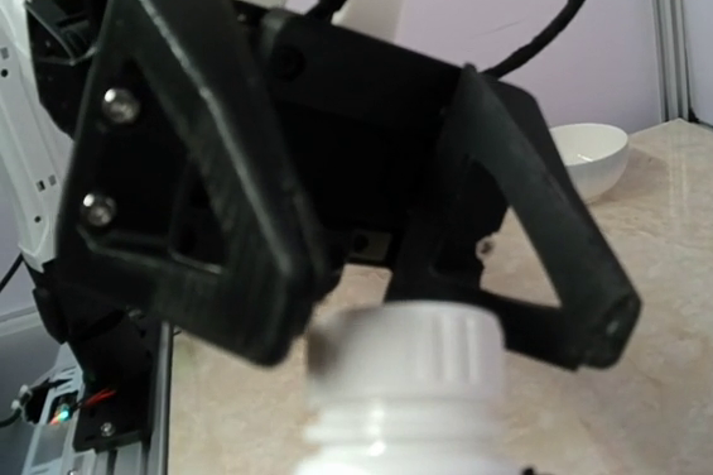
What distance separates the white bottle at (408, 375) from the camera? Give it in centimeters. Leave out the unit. 7.8
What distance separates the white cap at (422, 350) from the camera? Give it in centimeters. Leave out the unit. 8.0
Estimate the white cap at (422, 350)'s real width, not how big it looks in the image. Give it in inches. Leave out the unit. 0.5
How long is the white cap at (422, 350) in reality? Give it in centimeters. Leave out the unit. 2.7
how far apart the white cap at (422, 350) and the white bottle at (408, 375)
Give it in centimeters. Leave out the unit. 0.4
